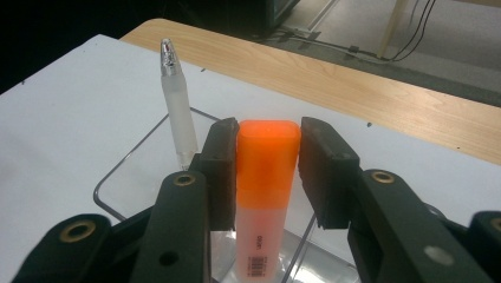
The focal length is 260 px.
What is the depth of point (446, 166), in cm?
21.4
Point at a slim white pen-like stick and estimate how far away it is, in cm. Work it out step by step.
Pixel: (174, 87)
Opposite edges: (167, 106), (188, 101)
Size in the image = √((188 - 167)² + (106 - 101)²) = 22 px
Real size ≈ 1.0 cm
Depth = focal length · real size / size in the image = 260 · 1.0 / 22 = 11.8 cm
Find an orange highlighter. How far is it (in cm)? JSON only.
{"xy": [268, 138], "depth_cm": 8.8}
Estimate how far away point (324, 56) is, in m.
1.412
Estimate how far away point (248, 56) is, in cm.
36.3
